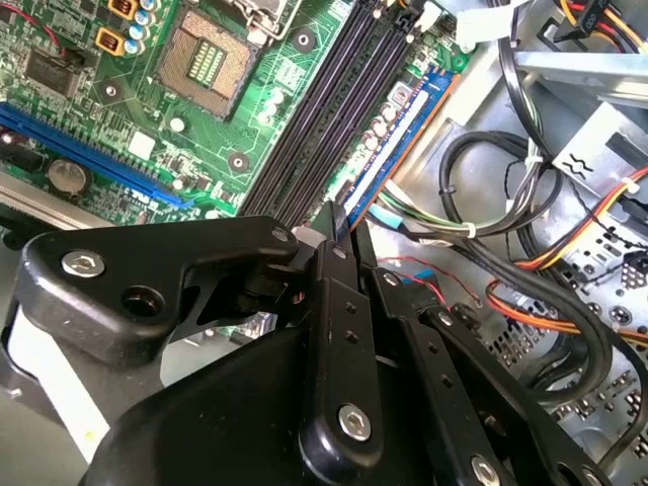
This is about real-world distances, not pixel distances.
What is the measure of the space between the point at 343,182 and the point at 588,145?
0.413ft

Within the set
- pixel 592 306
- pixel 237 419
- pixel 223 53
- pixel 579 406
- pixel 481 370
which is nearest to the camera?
pixel 237 419

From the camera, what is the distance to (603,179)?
0.20 m

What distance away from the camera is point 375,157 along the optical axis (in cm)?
22.9

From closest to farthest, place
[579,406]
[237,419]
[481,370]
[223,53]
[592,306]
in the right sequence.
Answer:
[237,419], [481,370], [223,53], [579,406], [592,306]

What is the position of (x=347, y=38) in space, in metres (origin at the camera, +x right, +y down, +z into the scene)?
(0.013, -0.104, 0.203)

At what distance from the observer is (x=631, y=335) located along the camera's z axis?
0.22m

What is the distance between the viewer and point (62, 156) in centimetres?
22.5

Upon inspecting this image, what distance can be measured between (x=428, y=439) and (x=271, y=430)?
2.9 cm

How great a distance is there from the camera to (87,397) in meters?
0.06

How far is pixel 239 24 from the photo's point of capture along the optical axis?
0.20 metres

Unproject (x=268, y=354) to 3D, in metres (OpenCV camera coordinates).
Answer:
(-0.010, 0.022, 0.077)

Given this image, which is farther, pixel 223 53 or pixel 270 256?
pixel 223 53

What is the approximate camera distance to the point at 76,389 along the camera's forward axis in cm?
6.2

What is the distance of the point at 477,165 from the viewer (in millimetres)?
253

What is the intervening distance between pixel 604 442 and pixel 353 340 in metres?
0.20

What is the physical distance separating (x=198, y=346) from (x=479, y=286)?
0.658ft

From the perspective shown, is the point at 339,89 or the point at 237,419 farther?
the point at 339,89

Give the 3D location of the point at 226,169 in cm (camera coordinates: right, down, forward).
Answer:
(-5.7, -4.3, 23.6)

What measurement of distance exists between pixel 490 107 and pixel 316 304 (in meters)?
0.20

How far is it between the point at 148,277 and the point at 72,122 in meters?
0.20

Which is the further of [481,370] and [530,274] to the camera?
[530,274]

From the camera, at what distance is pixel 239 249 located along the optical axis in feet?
0.32
